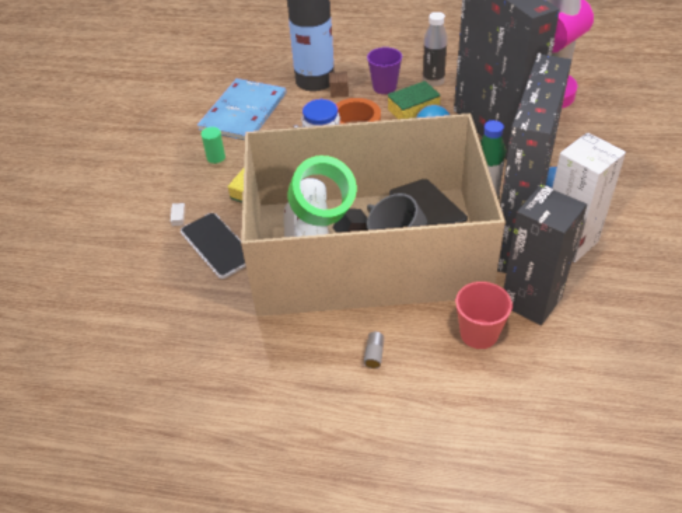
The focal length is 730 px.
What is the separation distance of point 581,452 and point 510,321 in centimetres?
22.9

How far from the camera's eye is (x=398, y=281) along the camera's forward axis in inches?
44.50

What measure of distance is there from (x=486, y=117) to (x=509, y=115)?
3.03 inches

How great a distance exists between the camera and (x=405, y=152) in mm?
1272

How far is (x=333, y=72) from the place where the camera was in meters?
1.591

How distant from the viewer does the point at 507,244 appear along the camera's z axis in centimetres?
115.8

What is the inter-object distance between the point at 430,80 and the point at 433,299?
1.967 feet

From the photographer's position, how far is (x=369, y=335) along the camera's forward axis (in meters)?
1.110

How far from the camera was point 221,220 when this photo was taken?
51.67 inches

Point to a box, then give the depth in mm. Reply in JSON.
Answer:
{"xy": [532, 140], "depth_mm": 1001}

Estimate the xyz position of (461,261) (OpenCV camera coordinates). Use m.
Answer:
(0.182, 0.007, 1.107)

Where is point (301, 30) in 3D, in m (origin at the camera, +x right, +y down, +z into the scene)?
(-0.080, -0.462, 1.477)

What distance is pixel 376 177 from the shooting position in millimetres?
1310

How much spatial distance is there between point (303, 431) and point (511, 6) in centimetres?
76.1

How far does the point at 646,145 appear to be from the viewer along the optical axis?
141.1cm

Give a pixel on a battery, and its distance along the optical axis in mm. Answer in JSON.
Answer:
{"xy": [374, 349], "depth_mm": 1086}

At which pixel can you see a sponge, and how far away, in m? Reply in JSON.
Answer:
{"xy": [412, 100], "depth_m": 1.481}
